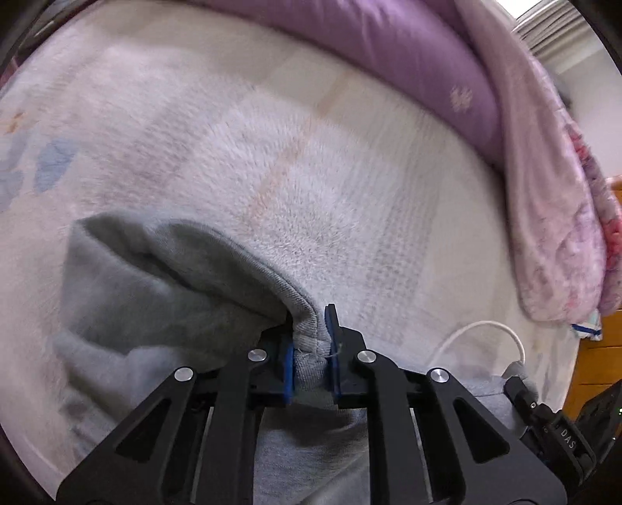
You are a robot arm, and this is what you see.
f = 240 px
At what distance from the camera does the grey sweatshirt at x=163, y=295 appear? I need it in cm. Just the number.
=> 11.2
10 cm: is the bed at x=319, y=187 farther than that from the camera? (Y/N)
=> Y
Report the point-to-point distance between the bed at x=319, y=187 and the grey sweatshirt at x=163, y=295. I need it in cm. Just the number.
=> 12.6
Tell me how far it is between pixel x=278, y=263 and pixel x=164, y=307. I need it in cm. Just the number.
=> 7.6
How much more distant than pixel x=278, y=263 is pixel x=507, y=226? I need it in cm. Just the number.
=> 9.7
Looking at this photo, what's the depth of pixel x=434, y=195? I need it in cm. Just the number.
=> 20.9
